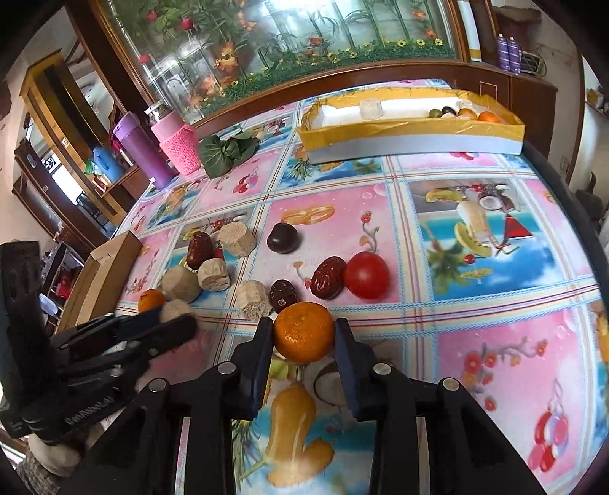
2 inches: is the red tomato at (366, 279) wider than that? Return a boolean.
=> false
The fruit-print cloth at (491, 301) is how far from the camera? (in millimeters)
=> It's about 116 millimeters away.
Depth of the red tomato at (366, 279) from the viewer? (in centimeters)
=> Roughly 13.8 centimeters from the viewpoint.
